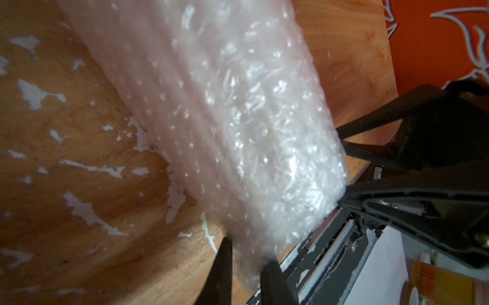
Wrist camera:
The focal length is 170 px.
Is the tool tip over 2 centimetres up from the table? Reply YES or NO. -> YES.
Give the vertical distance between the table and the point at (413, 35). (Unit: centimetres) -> It's 2.8 centimetres up.
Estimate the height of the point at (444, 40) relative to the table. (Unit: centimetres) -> Its height is 7.6 centimetres.
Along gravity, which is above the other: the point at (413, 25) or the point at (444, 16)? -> It's the point at (444, 16).
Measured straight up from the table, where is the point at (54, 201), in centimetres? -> Its height is 0.0 centimetres.
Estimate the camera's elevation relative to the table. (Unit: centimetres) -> It's 12.7 centimetres up.
